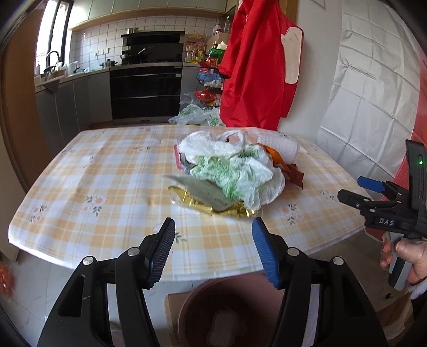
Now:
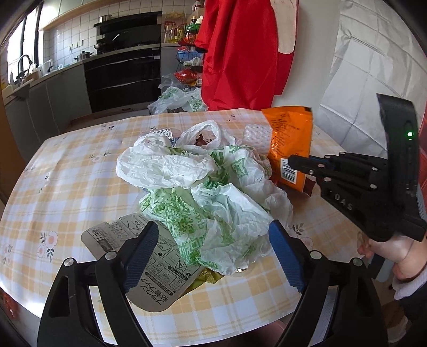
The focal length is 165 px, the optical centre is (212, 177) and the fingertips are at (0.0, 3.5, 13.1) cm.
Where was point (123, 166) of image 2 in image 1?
[188, 144]
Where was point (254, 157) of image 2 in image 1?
[264, 149]
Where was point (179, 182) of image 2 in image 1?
[225, 153]
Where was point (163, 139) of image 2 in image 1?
[209, 135]
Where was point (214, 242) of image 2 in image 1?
[243, 179]
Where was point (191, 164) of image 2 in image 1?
[231, 146]
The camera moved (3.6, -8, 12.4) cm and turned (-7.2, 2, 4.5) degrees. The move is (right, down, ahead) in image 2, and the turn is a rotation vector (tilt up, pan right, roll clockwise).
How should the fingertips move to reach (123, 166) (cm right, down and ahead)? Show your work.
Match in image 1: (188, 144)
Lens distortion: too large to triangulate
Depth by eye ≈ 16.0 cm
Right of the camera ≈ -9.6 cm
Down from the camera ≈ -1.2 cm
From the fingertips = (right, down, depth) - fingertips = (-9.6, -1.2, 16.0) - (0.0, 3.5, 13.1) = (-9.6, -4.7, 2.9) cm
Between the fingers? no
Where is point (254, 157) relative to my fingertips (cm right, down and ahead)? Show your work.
Match in image 1: (264, 149)
Lens distortion: too large to triangulate
Depth by eye ≈ 17.9 cm
Right of the camera ≈ 4.8 cm
Down from the camera ≈ -2.2 cm
From the fingertips = (right, down, depth) - fingertips = (4.8, -2.2, 17.9) - (0.0, 3.5, 13.1) = (4.8, -5.7, 4.8) cm
Between the fingers? no
